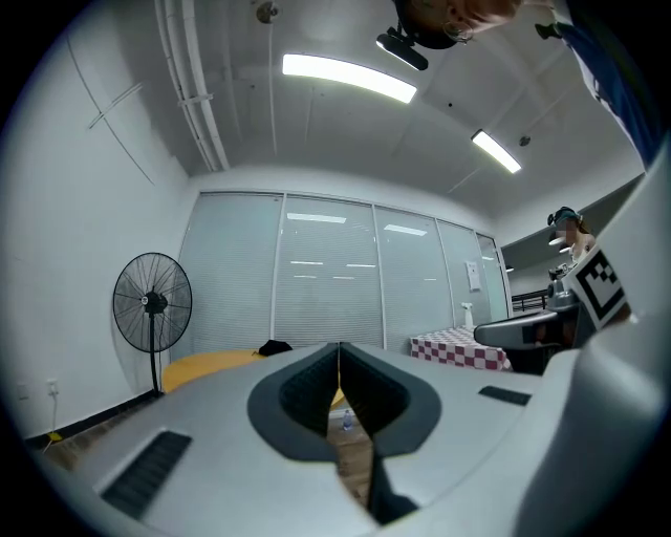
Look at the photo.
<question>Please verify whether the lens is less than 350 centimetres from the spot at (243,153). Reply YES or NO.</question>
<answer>YES</answer>
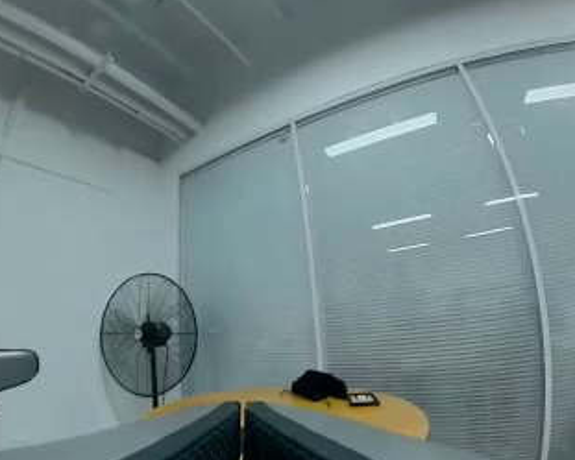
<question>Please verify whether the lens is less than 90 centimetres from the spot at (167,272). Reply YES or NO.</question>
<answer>NO</answer>
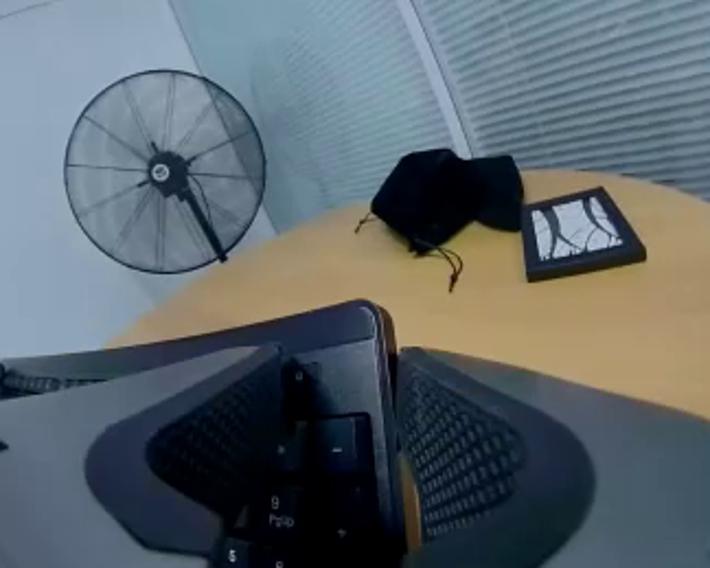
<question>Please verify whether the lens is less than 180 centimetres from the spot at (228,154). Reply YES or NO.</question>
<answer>YES</answer>
